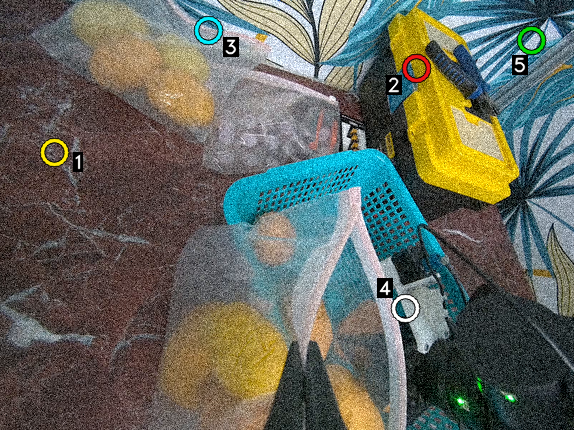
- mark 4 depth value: 0.234 meters
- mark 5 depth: 0.528 meters
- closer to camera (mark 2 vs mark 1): mark 1
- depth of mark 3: 0.422 meters
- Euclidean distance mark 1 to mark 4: 0.441 meters
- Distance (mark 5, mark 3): 0.726 meters
